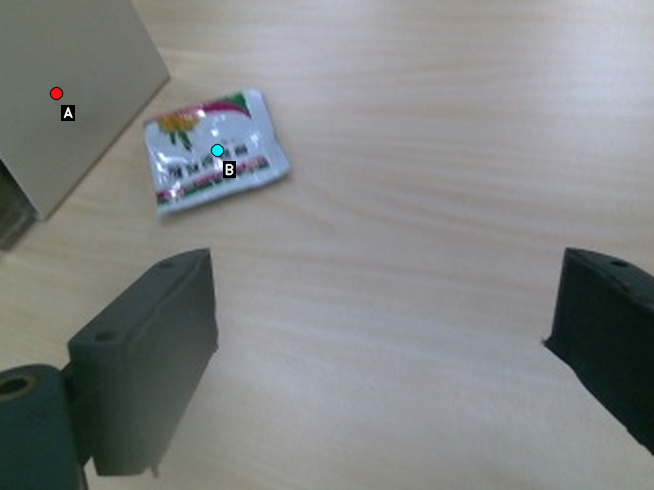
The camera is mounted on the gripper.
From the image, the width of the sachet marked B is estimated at 67 mm.
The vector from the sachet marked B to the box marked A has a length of 86 mm.
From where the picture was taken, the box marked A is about 226 mm away.
